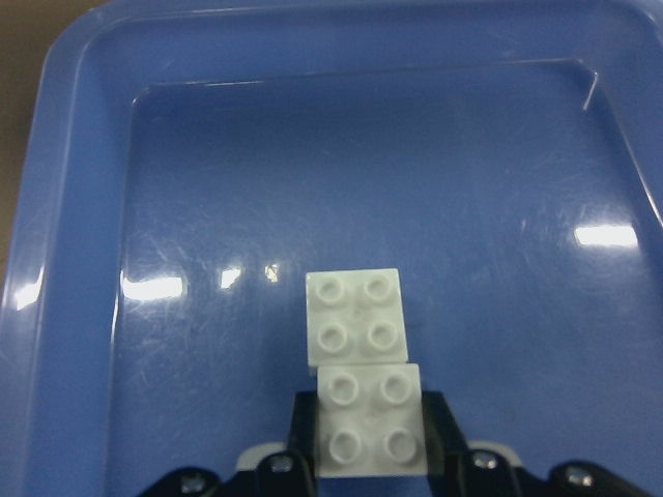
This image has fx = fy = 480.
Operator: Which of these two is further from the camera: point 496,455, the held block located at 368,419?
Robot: The held block located at 368,419
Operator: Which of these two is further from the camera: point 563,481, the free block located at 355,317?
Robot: The free block located at 355,317
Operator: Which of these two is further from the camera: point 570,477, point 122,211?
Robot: Point 122,211
